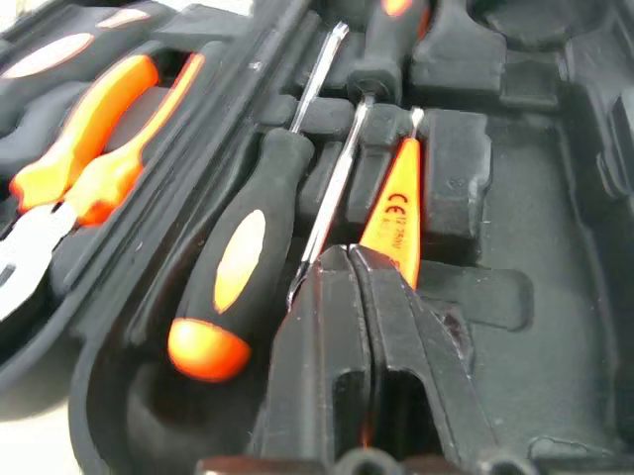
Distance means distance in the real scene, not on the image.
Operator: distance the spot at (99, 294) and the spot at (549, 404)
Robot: The distance is about 4.6 inches.
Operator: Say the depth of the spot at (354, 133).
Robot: It's 5.2 inches away.
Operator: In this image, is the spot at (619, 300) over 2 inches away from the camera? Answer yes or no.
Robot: yes
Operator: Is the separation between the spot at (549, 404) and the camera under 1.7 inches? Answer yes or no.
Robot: no
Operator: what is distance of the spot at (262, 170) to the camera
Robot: That's 4.9 inches.
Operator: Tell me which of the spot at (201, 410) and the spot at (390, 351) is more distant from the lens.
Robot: Looks like the spot at (201, 410).
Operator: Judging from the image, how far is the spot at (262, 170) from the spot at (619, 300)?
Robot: I get 4.2 inches.
